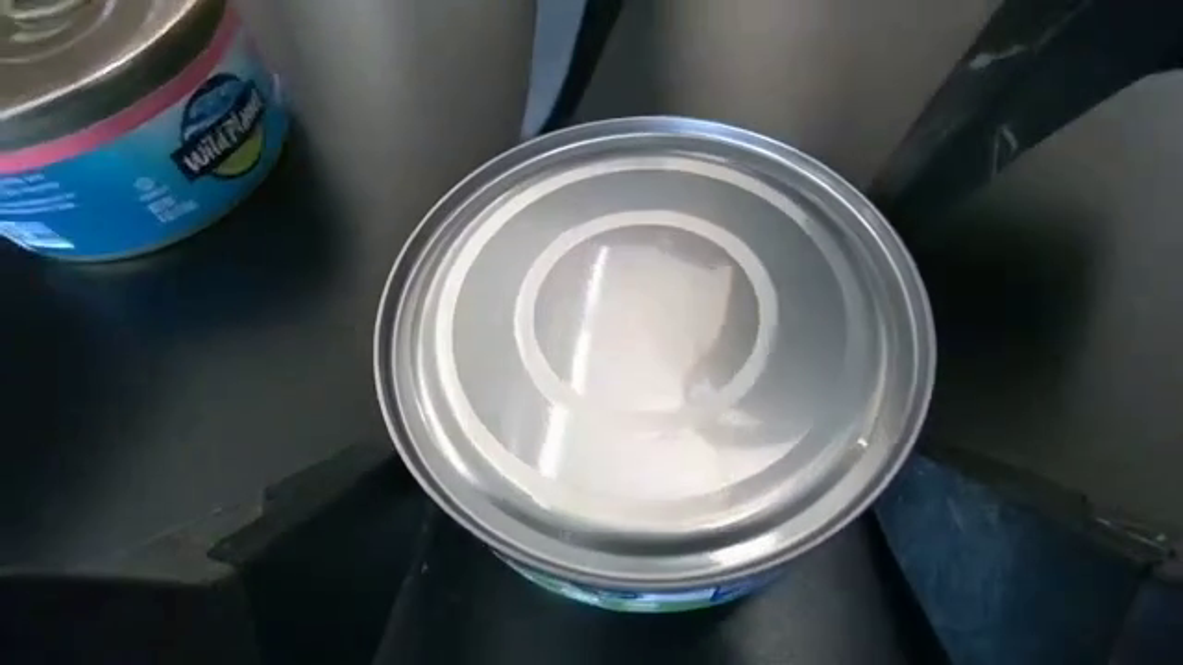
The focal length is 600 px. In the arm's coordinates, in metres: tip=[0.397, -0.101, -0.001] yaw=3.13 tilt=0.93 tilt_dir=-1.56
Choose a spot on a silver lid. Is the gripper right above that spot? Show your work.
Silver lid: pixel (655, 340)
Spot straight below the gripper: (652, 442)
Offset right in the image ≈ 0.000 m
Offset up in the image ≈ 0.003 m
Image right, in the arm's axes = (cos(yaw), sin(yaw)) = (cos(3.13), sin(3.13)) = (-1.000, 0.012)
Image up, in the arm's axes = (-sin(yaw), cos(yaw)) = (-0.012, -1.000)
Move = offset right * image right + offset up * image up = 0.000 * (-1.000, 0.012) + 0.003 * (-0.012, -1.000) = (0.000, -0.003) m
Goal = tip + move = (0.397, -0.101) + (0.000, -0.003) = (0.397, -0.104) m
Length of the move = sqrt(0.000^2 + (-0.003)^2) = 0.003 m
Lined up (within 0.02 m)? 0.003 < 0.02, so yes
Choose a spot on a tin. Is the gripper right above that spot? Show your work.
Tin: pixel (145, 119)
Spot straight below the gripper: (652, 442)
Offset right in the image ≈ -0.108 m
Offset up in the image ≈ 0.066 m
Image right, in the arm's axes = (cos(yaw), sin(yaw)) = (cos(3.13), sin(3.13)) = (-1.000, 0.012)
Image up, in the arm's axes = (-sin(yaw), cos(yaw)) = (-0.012, -1.000)
Move = offset right * image right + offset up * image up = -0.108 * (-1.000, 0.012) + 0.066 * (-0.012, -1.000) = (0.107, -0.067) m
Goal = tip + move = (0.397, -0.101) + (0.107, -0.067) = (0.504, -0.168) m
Length of the move = sqrt(0.107^2 + (-0.067)^2) = 0.126 m
Lined up (within 0.02 m)? 0.126 >= 0.02, so no
